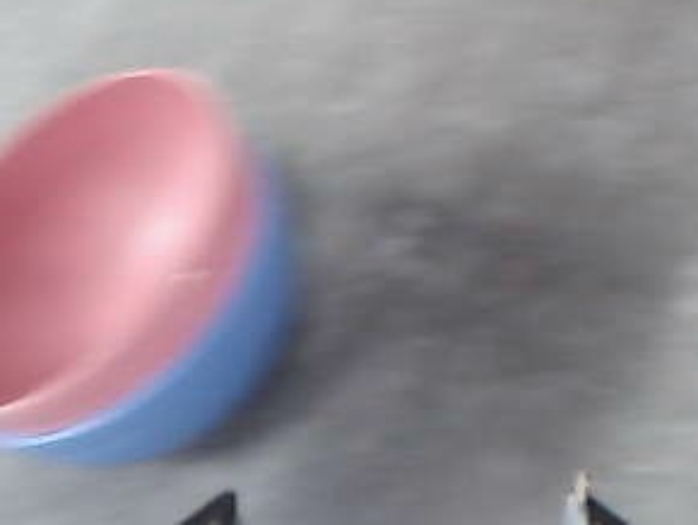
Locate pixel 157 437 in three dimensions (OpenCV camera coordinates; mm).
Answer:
(-63, 58, 360)

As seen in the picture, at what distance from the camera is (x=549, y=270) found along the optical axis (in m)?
0.398

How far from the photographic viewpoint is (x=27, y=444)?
1.146ft

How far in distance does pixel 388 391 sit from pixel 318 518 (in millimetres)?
53

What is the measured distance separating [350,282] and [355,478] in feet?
0.289

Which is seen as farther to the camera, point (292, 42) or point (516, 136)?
point (292, 42)

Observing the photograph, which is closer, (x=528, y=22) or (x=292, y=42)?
(x=528, y=22)

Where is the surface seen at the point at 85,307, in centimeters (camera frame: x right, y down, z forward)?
(-11.0, 1.9, 46.2)

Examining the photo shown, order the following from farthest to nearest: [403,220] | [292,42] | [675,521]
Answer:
[292,42]
[403,220]
[675,521]

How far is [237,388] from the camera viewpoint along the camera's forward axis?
1.222 feet

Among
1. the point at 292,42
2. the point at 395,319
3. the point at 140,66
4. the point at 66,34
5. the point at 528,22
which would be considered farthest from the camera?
the point at 66,34

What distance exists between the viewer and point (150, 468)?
436mm

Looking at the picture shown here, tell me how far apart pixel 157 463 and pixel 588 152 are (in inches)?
8.29

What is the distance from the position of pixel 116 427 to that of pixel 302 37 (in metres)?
0.267

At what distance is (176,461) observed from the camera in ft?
1.417

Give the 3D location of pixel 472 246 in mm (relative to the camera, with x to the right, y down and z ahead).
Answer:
(48, -6, 422)

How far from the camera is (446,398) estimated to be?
38.8cm

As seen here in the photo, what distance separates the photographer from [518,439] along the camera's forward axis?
14.38 inches

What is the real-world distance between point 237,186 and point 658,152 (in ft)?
0.527

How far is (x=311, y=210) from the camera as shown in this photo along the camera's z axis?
0.477 m

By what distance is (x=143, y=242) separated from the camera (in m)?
0.465

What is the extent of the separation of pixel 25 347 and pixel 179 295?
135 millimetres
